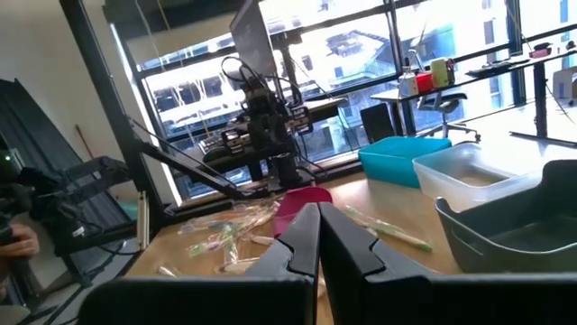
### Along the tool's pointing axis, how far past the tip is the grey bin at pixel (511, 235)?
About 22.5 cm.

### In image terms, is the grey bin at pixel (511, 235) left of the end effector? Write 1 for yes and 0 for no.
0

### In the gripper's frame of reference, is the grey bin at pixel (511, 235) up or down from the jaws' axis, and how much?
16.5 cm down.

